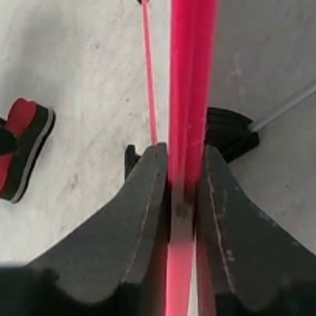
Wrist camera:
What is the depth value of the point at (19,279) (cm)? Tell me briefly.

The point at (19,279) lies at roughly 3.5 cm from the camera.

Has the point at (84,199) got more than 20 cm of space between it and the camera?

Yes.

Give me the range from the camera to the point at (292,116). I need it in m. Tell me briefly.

From the lens, the point at (292,116) is about 0.262 m away.

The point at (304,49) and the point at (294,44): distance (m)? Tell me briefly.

A string stretched from the point at (304,49) to the point at (294,44) would measure 0.007 m.

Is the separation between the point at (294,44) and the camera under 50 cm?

Yes.

